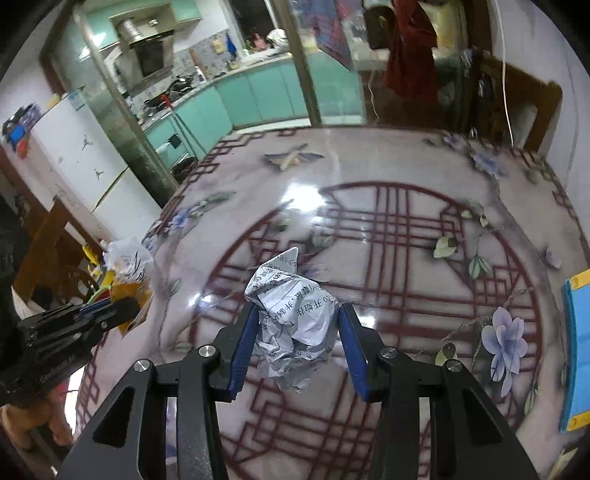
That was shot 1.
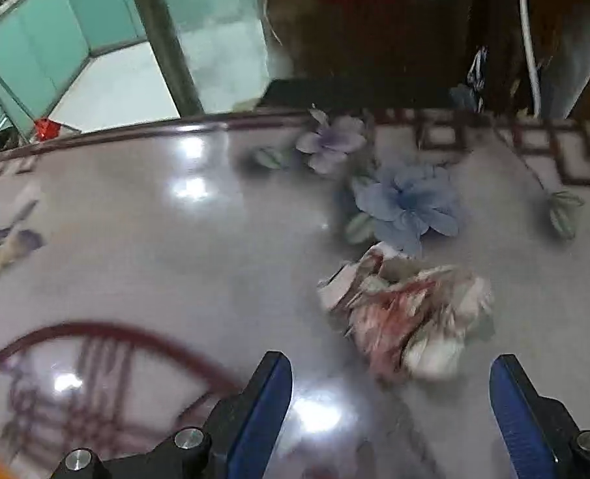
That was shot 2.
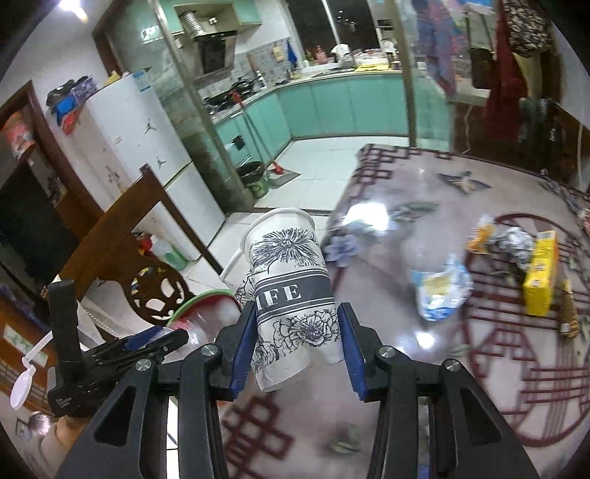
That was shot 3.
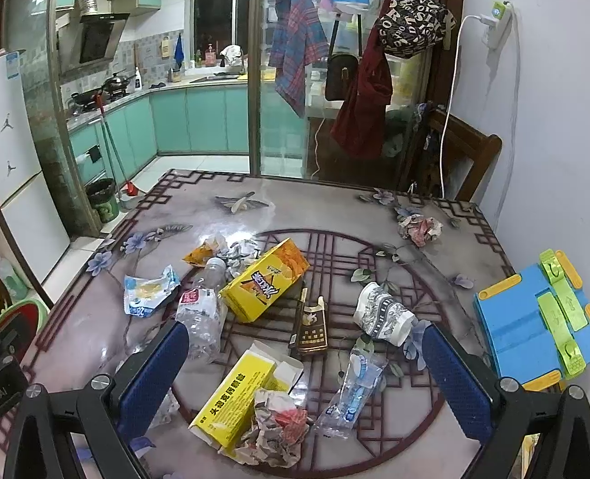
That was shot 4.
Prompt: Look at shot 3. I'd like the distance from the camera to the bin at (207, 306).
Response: about 20.0 in

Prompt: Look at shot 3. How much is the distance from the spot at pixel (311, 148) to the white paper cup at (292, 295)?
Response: about 101.3 in

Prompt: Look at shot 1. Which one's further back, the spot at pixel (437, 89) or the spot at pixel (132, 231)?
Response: the spot at pixel (132, 231)

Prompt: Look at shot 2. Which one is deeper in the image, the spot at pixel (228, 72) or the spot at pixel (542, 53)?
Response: the spot at pixel (228, 72)

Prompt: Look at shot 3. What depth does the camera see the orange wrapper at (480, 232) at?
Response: about 10.4 in

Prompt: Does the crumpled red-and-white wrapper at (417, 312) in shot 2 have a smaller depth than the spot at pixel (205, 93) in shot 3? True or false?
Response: true

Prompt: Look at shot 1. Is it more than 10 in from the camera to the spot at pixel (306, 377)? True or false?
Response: false

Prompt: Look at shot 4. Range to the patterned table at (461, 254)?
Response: about 20.1 in

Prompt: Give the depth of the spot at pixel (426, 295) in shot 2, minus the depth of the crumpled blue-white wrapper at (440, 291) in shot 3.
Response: -1.8 in

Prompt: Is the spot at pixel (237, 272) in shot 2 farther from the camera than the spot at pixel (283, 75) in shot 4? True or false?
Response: false

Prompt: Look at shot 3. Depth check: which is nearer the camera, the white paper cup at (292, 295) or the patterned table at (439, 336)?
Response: the white paper cup

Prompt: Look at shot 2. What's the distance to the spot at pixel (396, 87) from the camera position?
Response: about 30.6 in

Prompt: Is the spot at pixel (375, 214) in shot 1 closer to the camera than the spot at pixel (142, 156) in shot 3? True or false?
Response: true

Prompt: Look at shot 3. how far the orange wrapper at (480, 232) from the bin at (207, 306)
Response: about 22.6 in

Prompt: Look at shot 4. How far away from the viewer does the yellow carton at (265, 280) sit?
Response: about 15.0 in

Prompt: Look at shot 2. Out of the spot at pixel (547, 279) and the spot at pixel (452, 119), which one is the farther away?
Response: the spot at pixel (452, 119)

